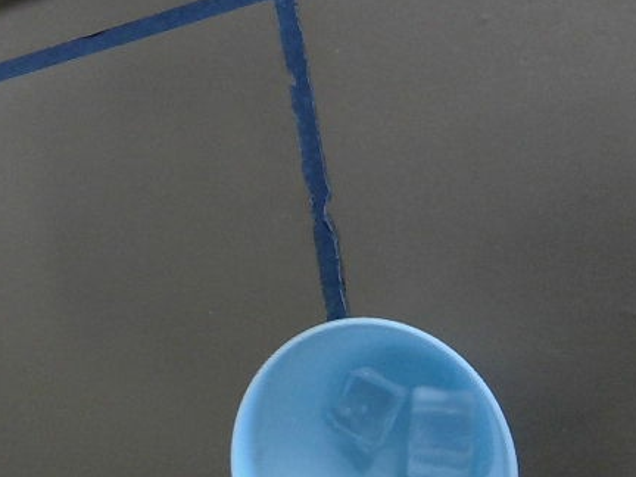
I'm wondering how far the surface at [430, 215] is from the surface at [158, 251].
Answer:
119 millimetres
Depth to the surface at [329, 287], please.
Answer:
278 millimetres
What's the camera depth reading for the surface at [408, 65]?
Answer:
277 millimetres
